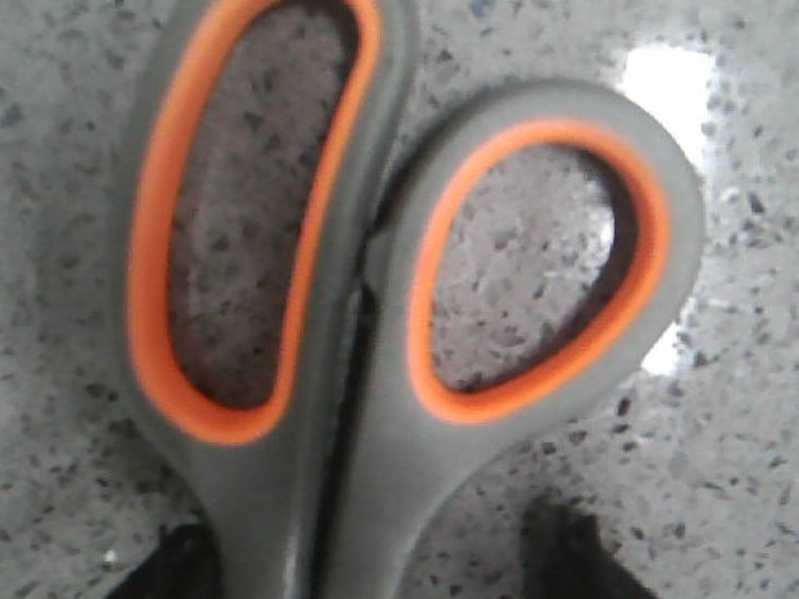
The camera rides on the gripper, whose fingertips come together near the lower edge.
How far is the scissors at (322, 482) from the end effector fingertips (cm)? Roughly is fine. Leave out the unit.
2
